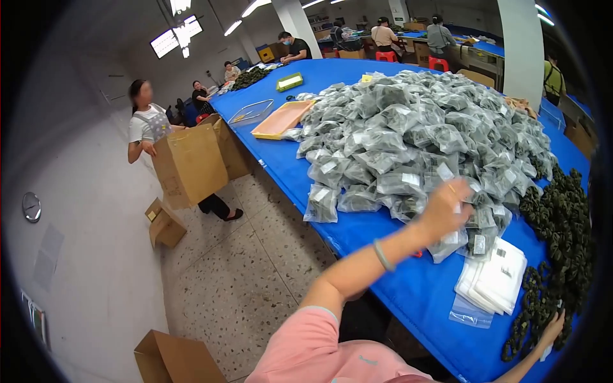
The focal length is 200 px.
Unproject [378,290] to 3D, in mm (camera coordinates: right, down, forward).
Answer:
(176, 230, 405)

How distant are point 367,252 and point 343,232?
0.20 meters

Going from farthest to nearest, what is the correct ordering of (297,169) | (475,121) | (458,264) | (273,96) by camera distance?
(273,96) > (297,169) > (475,121) > (458,264)

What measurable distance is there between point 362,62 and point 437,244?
2015 mm

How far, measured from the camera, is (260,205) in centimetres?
189.1

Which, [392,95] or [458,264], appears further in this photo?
[392,95]

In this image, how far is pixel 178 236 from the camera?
189.1cm

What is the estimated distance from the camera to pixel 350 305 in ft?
1.82

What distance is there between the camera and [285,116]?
1.11 m

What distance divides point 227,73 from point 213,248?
489.4 cm

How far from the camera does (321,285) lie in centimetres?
32.5

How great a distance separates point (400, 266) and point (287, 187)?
49.7 cm

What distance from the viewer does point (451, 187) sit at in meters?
0.29

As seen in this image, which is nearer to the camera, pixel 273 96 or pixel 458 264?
pixel 458 264

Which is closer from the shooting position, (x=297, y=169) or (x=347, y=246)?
(x=347, y=246)

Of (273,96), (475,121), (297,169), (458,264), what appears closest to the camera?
(458,264)

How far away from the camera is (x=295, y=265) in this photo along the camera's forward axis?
1.35 meters

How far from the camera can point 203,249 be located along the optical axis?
70.97 inches

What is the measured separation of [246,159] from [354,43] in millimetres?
3226

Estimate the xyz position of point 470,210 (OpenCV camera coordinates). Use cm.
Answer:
(43.3, 4.3, 37.5)

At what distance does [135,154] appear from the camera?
3.268 feet

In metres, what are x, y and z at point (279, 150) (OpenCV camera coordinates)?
(-0.129, -0.219, 0.976)

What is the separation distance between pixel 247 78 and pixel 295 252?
104.66 inches
